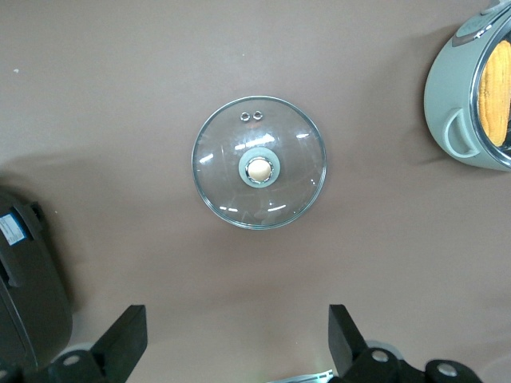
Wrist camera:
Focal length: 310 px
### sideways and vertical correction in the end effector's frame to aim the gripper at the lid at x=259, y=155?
Right 1.3cm and up 9.7cm.

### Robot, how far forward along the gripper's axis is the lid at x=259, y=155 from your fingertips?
36.8cm.

